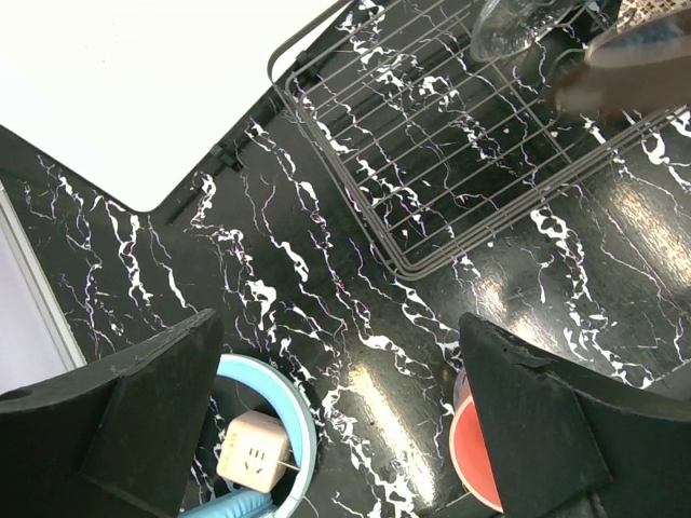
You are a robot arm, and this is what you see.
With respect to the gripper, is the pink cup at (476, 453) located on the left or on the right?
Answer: right
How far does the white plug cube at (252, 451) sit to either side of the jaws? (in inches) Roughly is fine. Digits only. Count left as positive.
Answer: +4
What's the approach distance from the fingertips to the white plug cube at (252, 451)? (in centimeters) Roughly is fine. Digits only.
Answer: 4
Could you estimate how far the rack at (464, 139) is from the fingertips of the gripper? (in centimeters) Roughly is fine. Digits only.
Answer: 37
